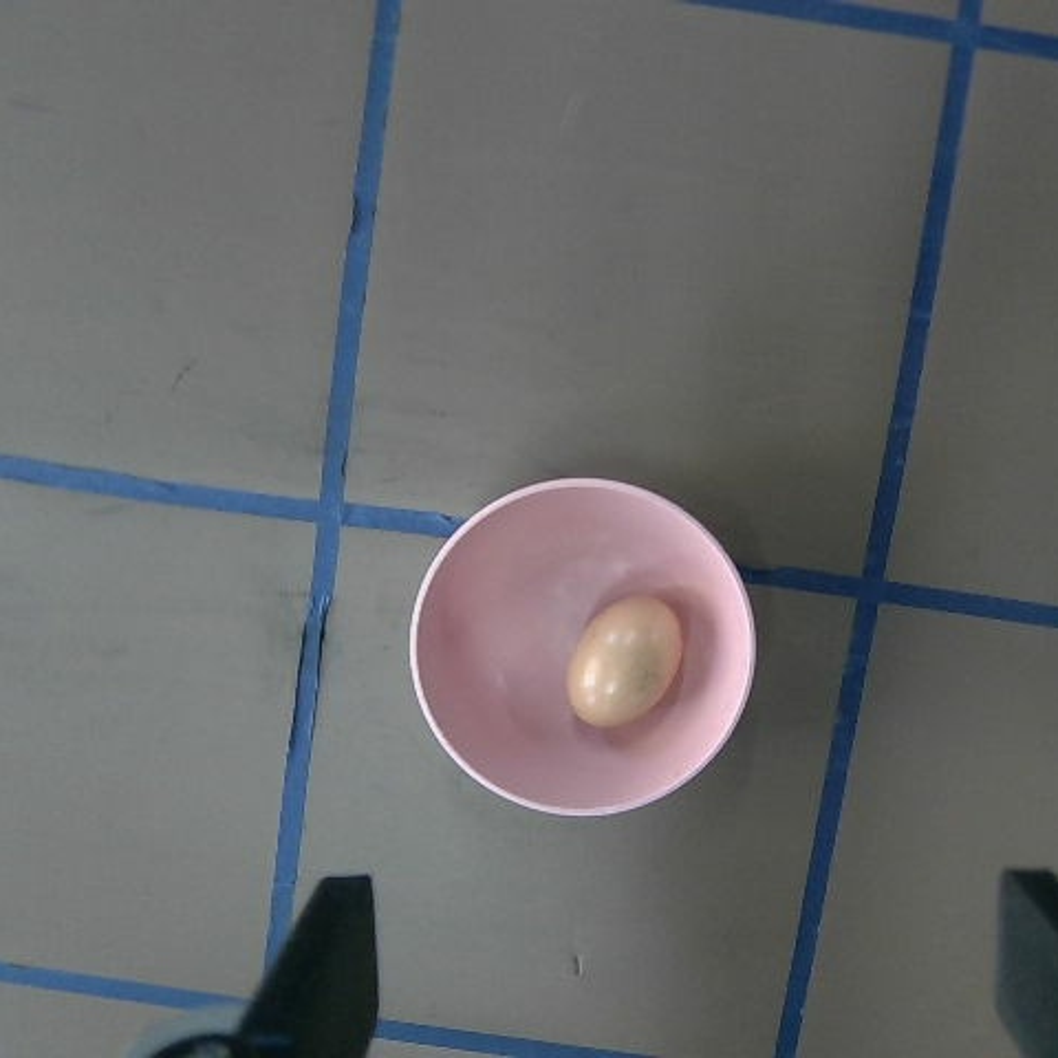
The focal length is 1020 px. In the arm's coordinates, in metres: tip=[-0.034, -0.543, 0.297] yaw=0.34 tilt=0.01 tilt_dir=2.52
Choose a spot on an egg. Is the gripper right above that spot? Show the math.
Egg: at (627, 660)
Going straight down, the gripper lands at: (636, 611)
Offset right in the picture ≈ -0.004 m
Offset up in the picture ≈ -0.019 m
Picture right, in the arm's axes = (cos(yaw), sin(yaw)) = (cos(0.34), sin(0.34)) = (0.943, 0.333)
Picture up, in the arm's axes = (-sin(yaw), cos(yaw)) = (-0.333, 0.943)
Move = offset right × picture right + offset up × picture up = -0.004 × (0.943, 0.333) + (-0.019) × (-0.333, 0.943) = (0.003, -0.019) m
New position = tip + move = (-0.034, -0.543) + (0.003, -0.019) = (-0.031, -0.562) m
Distance to move = √(0.003² + (-0.019)²) = 0.019 m
Lined up (within 0.02 m)? 0.019 < 0.02, so yes
